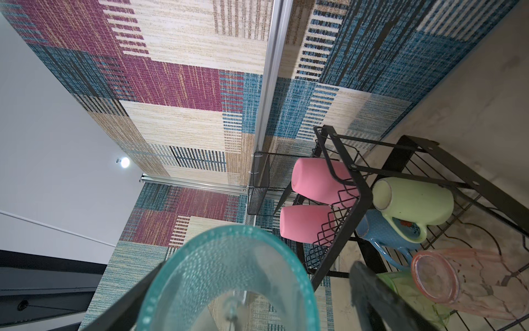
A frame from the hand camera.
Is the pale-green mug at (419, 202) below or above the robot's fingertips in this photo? Above
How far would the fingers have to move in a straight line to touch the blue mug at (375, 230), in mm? About 380 millimeters
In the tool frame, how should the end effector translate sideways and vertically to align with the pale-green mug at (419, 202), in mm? Right 277 millimeters; down 116 millimeters
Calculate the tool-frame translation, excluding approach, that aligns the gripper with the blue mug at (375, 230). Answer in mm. Right 233 millimeters; down 198 millimeters
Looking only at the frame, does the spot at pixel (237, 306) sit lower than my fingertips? Yes
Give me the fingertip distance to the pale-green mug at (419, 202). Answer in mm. About 363 millimeters
